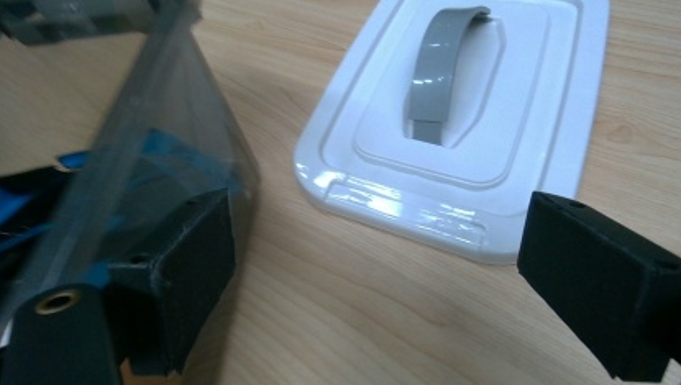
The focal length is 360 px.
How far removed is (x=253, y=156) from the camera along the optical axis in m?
0.240

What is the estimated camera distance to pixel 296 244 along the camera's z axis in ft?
0.719

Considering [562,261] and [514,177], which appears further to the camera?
[514,177]

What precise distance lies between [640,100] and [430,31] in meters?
0.138

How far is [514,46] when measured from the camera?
251mm

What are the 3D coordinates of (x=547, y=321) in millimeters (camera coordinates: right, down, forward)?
(101, 63, 172)

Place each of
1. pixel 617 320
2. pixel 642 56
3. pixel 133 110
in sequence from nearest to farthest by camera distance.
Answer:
pixel 617 320, pixel 133 110, pixel 642 56

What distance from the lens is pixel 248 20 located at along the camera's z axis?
0.343m

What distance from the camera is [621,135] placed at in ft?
0.694

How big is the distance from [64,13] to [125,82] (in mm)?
110

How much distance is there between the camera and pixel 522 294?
0.593 ft

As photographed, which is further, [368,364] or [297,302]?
[297,302]

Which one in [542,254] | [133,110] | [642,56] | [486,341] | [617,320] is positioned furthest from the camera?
[642,56]

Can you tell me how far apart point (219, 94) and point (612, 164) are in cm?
22.6

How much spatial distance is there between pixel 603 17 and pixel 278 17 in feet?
0.860

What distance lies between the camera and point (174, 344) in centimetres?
6.8

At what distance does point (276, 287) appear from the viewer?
208mm

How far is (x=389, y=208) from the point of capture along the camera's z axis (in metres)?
0.209

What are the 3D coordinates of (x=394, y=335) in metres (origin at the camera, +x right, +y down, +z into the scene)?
(0.028, 0.074, 0.183)

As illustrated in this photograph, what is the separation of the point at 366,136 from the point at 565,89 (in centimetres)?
13.0

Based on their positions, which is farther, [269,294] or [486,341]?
[269,294]

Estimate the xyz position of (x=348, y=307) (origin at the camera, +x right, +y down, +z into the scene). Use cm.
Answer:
(0.4, 6.3, 19.5)

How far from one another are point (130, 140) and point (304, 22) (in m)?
0.255
